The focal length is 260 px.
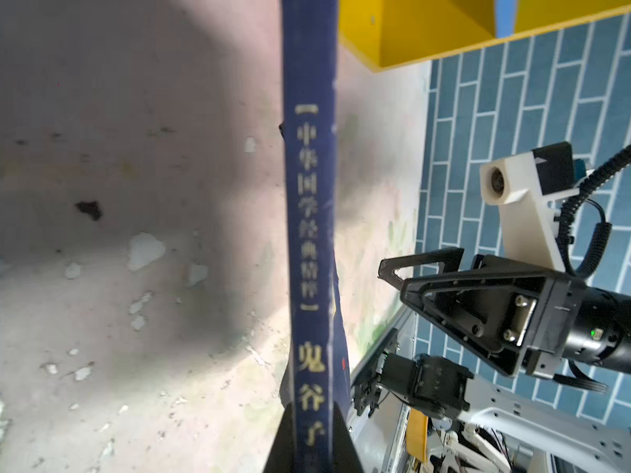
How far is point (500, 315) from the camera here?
16.7cm

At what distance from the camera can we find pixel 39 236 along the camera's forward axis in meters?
0.108

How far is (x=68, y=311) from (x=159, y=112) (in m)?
0.101

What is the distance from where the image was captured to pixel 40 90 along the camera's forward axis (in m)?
0.106

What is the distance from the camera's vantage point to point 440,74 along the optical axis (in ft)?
2.062

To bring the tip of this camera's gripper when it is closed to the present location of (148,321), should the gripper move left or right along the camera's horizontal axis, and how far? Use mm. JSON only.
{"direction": "left", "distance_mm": 93}

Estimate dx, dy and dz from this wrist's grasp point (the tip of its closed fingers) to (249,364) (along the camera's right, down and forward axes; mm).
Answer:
(-54, 45, 126)

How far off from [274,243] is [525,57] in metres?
0.644

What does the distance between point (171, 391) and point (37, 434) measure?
62mm

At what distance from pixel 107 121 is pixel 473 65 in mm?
701

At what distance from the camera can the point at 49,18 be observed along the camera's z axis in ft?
0.349

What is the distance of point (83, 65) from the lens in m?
0.115

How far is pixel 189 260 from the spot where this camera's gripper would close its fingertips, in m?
0.114

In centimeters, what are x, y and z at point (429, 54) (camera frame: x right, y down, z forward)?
(12.5, -18.6, 30.7)

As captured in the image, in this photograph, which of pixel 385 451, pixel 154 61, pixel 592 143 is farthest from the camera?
pixel 385 451

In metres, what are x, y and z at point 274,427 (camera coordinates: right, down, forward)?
(-0.041, 0.182, 0.257)

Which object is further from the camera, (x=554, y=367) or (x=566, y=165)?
(x=566, y=165)

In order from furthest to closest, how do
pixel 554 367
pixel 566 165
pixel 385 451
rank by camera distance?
pixel 385 451
pixel 566 165
pixel 554 367

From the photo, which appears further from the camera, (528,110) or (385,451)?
(385,451)

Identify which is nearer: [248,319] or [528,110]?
[248,319]

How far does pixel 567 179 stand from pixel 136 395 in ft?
0.999

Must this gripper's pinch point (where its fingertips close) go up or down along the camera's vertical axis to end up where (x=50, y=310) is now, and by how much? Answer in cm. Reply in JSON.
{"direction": "up", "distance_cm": 2.6}

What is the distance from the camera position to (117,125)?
127mm

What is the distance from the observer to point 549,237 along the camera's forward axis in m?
0.185

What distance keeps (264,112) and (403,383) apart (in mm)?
454

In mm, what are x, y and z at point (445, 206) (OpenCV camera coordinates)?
(328, -68, 682)

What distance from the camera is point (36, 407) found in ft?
0.361
